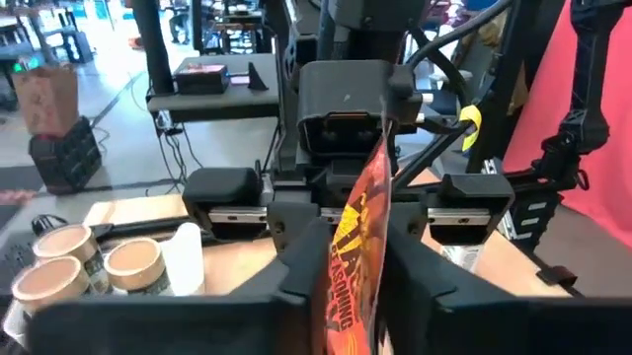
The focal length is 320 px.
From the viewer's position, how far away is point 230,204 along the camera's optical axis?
197mm

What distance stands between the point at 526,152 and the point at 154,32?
228.5 cm

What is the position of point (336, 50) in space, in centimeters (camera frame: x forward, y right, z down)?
(20.6, 1.1, -8.4)

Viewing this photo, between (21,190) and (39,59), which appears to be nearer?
(21,190)

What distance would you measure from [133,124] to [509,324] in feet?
11.892

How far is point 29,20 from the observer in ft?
11.592

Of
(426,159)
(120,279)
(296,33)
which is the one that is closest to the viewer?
(296,33)

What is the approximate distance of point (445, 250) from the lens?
47.8 cm

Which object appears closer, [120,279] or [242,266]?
[120,279]

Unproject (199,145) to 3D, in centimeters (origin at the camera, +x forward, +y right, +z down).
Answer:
(270.2, -100.2, -30.0)

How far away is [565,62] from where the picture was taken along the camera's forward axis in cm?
178.0

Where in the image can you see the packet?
[348, 281]

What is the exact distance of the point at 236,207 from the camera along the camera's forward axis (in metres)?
0.196

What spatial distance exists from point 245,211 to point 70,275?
276mm

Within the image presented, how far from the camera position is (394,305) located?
0.080 metres

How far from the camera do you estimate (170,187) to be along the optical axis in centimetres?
218.2

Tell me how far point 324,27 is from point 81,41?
17.977ft

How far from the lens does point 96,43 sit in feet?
14.430
